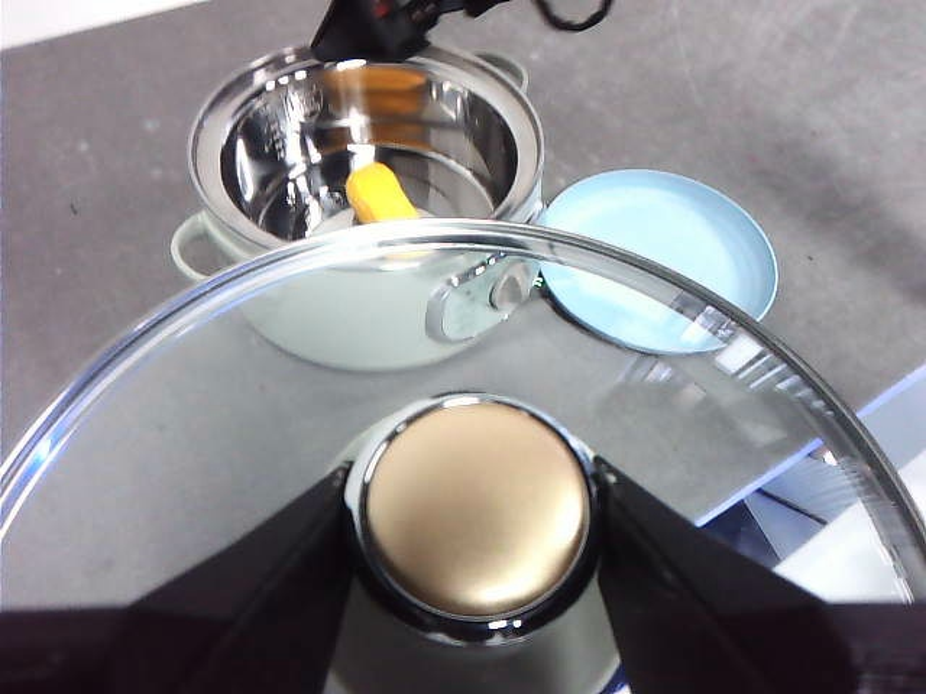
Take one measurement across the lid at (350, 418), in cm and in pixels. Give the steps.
Real size ≈ 18.5 cm
Endpoints: (39, 418), (854, 418)
Size in the image = 854 − 39 = 815 px
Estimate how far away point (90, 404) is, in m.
0.154
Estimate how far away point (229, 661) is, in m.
0.074
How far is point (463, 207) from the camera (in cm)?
53.7
